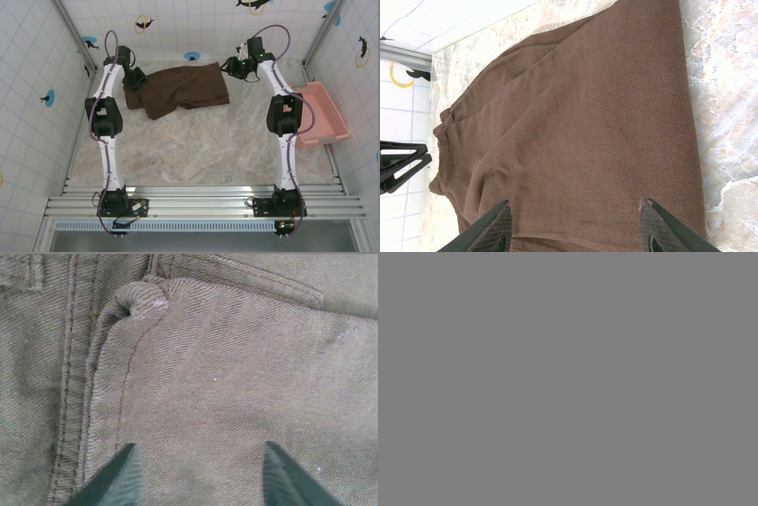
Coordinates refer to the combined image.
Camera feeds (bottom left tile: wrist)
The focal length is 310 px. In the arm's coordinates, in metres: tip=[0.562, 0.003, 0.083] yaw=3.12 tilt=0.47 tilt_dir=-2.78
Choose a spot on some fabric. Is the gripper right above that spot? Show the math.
Fabric: at (206, 357)
Going straight down, the gripper lands at: (143, 386)
Error right in the image ≈ 0.034 m
Error up in the image ≈ 0.010 m
Image right, in the arm's axes = (cos(yaw), sin(yaw)) = (cos(3.12), sin(3.12)) = (-1.000, 0.022)
Image up, in the arm's axes = (-sin(yaw), cos(yaw)) = (-0.022, -1.000)
Move = error right × image right + error up × image up = 0.034 × (-1.000, 0.022) + 0.010 × (-0.022, -1.000) = (-0.034, -0.009) m
New position = tip + move = (0.562, 0.003) + (-0.034, -0.009) = (0.528, -0.006) m
Length of the move = √((-0.034)² + (-0.009)²) = 0.035 m
Lined up (within 0.02 m)? 0.035 ≥ 0.02, so no
